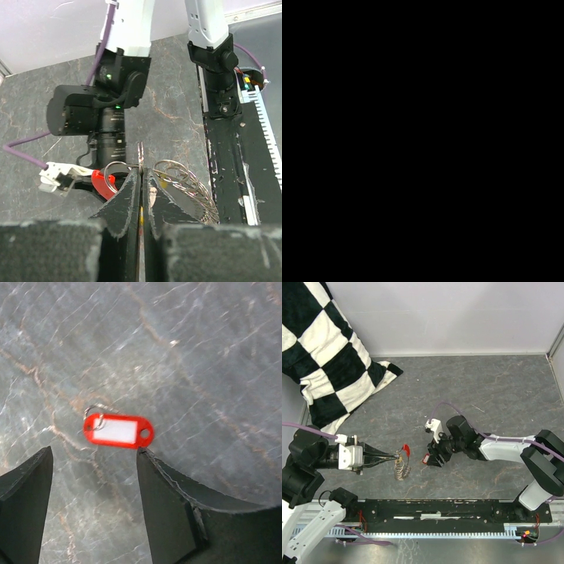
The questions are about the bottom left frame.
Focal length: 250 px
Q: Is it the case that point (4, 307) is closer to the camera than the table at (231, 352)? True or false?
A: False.
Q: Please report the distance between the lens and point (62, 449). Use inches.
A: Maybe 7.2 in.
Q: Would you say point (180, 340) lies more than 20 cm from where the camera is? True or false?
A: False.
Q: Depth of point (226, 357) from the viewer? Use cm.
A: Depth: 16.5 cm.
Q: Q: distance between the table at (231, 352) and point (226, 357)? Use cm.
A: Straight line: 0.4 cm.
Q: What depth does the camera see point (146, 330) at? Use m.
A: Somewhere near 0.173 m.
